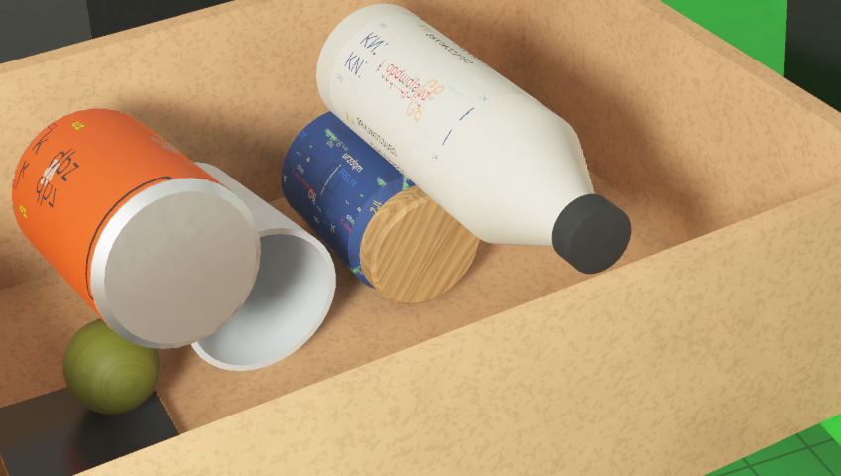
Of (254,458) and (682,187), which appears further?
(682,187)

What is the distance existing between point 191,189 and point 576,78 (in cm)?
29.5

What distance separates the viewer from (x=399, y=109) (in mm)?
730

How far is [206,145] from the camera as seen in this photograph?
0.84 m

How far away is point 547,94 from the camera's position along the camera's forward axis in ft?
3.00

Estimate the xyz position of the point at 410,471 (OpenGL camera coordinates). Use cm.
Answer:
(-0.4, -8.6, -60.5)

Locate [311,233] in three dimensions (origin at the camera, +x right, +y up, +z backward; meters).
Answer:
(-0.057, 0.002, -0.856)

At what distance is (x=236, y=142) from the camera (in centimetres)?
85.2

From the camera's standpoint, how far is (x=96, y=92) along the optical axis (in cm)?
79.6

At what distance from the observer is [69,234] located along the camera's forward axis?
66.6cm

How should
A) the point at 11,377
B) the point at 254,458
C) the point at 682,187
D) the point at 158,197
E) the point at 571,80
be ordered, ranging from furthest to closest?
the point at 571,80, the point at 682,187, the point at 11,377, the point at 158,197, the point at 254,458

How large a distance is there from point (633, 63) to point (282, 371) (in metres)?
0.24

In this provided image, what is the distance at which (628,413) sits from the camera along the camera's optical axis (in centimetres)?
65.4

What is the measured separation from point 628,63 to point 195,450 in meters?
0.37

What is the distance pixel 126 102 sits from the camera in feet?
2.65

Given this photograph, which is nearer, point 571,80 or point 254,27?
point 254,27

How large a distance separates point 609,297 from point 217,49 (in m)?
0.29
